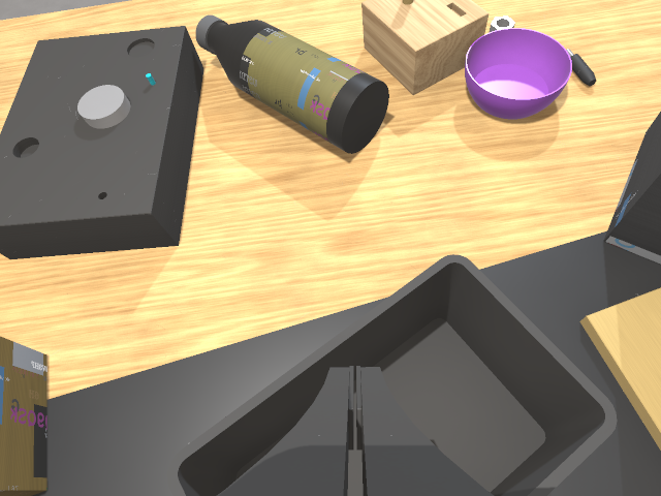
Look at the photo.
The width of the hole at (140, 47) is 0.024 meters.
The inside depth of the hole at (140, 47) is 0.004 meters.
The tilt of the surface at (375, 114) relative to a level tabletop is 90°.
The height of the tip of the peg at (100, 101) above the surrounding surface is 0.010 meters.
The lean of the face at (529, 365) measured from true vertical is 0°.
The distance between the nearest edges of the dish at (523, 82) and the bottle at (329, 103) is 0.066 meters.
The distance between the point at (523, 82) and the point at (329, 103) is 0.179 meters.
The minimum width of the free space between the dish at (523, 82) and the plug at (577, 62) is 0.022 meters.
